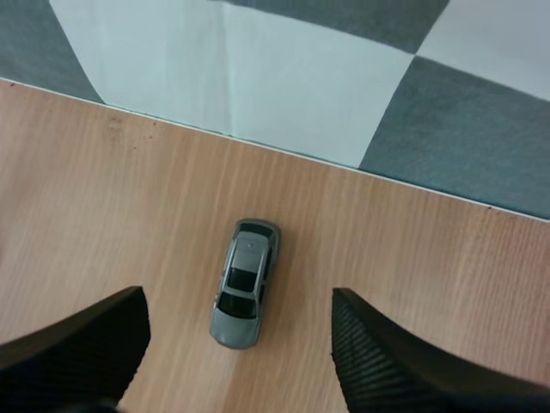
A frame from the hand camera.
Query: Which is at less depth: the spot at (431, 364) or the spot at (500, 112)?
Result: The spot at (431, 364)
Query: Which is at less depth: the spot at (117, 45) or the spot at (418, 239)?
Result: The spot at (117, 45)
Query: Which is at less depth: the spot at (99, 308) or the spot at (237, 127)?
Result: The spot at (99, 308)
